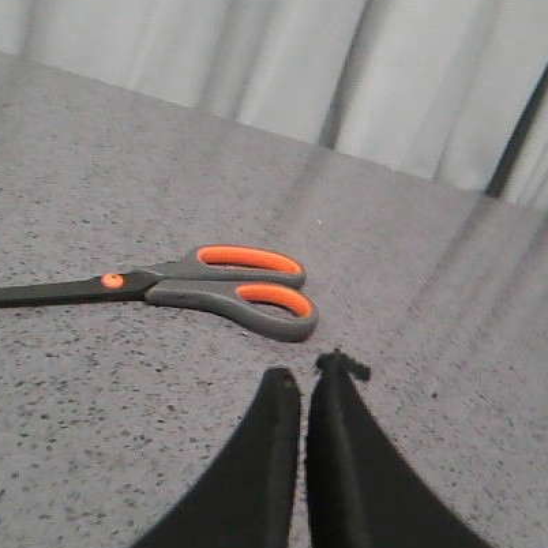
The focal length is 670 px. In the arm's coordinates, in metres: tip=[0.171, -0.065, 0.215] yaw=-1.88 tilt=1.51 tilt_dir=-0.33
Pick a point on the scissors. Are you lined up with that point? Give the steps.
Scissors: pixel (145, 292)
Going straight down, the gripper lands: below the image
Error right in the image ≈ -0.038 m
Error up in the image ≈ 0.196 m
Image right, in the arm's axes = (cos(yaw), sin(yaw)) = (cos(-1.88), sin(-1.88)) = (-0.304, -0.953)
Image up, in the arm's axes = (-sin(yaw), cos(yaw)) = (0.953, -0.304)
Move = error right * image right + error up * image up = -0.038 * (-0.304, -0.953) + 0.196 * (0.953, -0.304) = (0.198, -0.023) m
Goal = tip + move = (0.171, -0.065) + (0.198, -0.023) = (0.369, -0.088) m
Distance to move = sqrt(0.198^2 + (-0.023)^2) = 0.199 m
Lined up (within 0.02 m)? 0.199 >= 0.02, so no
